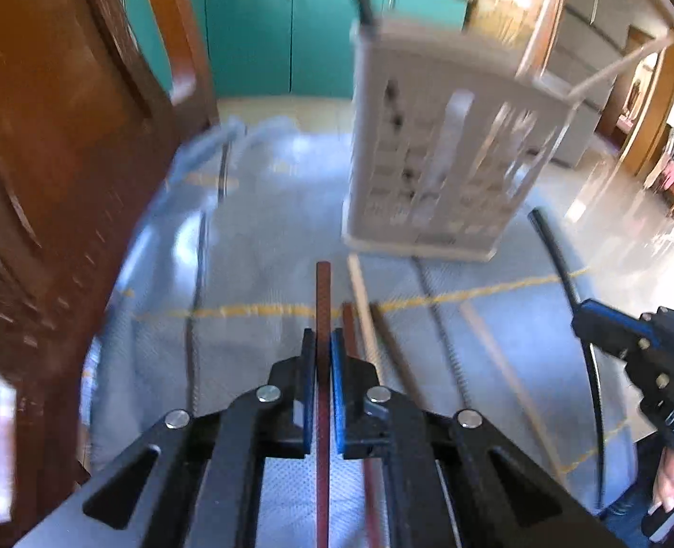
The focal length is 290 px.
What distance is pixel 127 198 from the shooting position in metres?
0.134

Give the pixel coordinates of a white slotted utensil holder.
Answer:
(439, 162)

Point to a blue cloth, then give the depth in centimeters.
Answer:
[262, 263], 20.4 centimeters

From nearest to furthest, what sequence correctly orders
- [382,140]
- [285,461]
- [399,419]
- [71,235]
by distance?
[399,419]
[71,235]
[285,461]
[382,140]

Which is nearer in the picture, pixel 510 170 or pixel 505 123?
pixel 505 123

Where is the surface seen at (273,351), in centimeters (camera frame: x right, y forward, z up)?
(-3.8, 16.9, -4.7)

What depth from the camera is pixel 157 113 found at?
15.4cm

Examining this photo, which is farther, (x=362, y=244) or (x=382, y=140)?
(x=362, y=244)

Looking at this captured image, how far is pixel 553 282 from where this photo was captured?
0.723ft

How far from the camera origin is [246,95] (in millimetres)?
1280

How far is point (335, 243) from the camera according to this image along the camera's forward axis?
0.226 metres

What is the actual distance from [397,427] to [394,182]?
15.3 cm

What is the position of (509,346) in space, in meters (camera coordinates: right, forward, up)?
(0.127, 0.183, -0.053)

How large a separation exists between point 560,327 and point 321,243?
0.217 meters

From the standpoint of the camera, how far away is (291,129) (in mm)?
332

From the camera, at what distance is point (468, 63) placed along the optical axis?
0.356 ft

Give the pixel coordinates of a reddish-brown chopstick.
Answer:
(324, 291)

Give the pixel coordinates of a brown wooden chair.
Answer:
[48,139]

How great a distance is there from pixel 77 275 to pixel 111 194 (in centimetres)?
5.1

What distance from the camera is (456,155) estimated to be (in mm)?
159

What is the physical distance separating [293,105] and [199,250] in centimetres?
142.1
